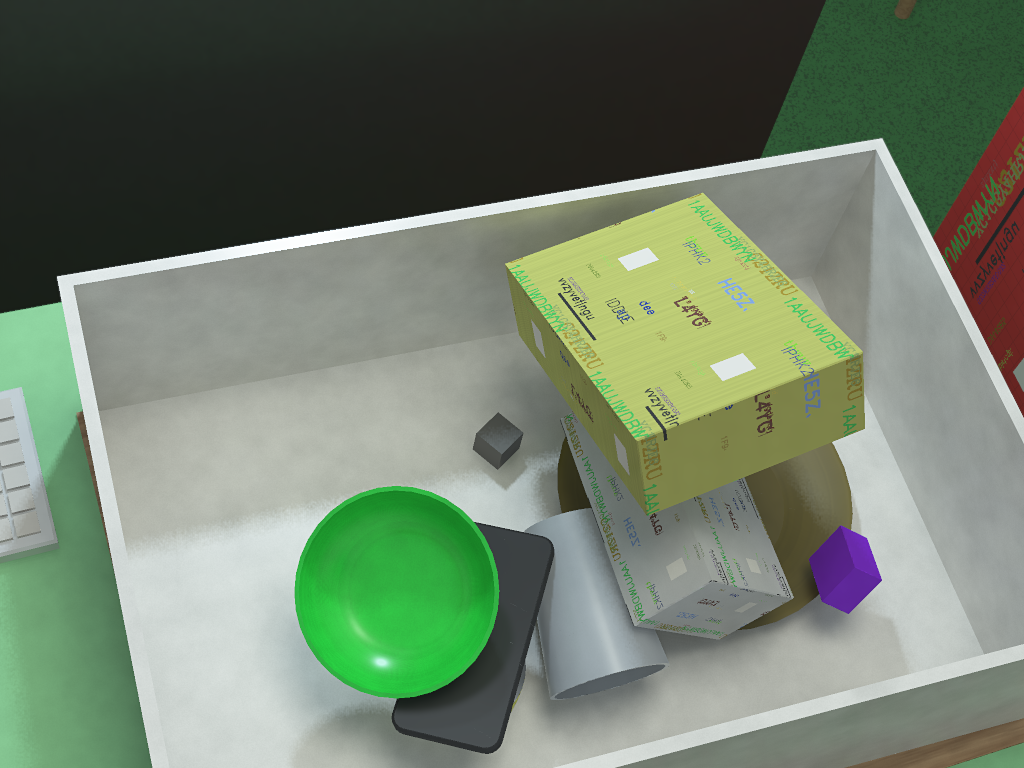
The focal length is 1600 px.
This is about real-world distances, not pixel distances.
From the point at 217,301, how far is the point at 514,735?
36.0 centimetres

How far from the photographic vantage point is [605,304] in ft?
3.460

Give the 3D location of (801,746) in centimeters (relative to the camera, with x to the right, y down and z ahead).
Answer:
(18.4, 23.0, 101.8)

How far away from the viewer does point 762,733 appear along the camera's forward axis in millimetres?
955

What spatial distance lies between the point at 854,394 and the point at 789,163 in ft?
0.792

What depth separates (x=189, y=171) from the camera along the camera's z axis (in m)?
1.394

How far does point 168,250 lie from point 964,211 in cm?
75.9

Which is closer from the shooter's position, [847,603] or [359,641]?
[359,641]

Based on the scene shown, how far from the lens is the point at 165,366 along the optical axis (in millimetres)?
1154

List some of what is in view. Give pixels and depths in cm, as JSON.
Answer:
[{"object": "cube", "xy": [497, 440], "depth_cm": 118.2}, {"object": "block", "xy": [844, 569], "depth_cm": 111.6}]

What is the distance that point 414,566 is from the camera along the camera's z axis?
1.051 m

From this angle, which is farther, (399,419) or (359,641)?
(399,419)

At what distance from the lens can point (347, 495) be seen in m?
1.171

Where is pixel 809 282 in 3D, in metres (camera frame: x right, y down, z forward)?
(0.245, -0.084, 1.323)

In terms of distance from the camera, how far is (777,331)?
100.4 centimetres

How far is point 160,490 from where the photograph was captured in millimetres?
1155

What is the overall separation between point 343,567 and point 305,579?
0.029 meters

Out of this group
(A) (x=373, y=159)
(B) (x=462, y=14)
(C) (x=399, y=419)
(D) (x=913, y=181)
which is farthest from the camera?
(D) (x=913, y=181)
